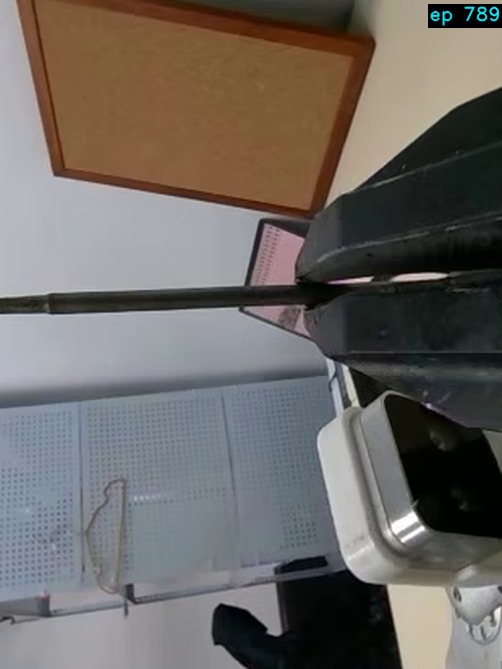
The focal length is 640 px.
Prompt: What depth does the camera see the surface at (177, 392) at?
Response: 1571 millimetres

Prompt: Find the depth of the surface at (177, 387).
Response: 1577 millimetres

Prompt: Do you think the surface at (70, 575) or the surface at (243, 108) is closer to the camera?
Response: The surface at (243, 108)

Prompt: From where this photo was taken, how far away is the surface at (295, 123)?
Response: 768 millimetres

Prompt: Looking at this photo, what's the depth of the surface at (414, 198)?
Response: 69 millimetres

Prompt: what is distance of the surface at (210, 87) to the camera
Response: 743 millimetres

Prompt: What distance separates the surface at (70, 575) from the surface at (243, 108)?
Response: 1080 millimetres

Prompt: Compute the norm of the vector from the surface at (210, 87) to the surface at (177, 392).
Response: 941 millimetres

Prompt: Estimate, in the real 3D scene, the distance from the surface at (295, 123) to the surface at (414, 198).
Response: 739 millimetres

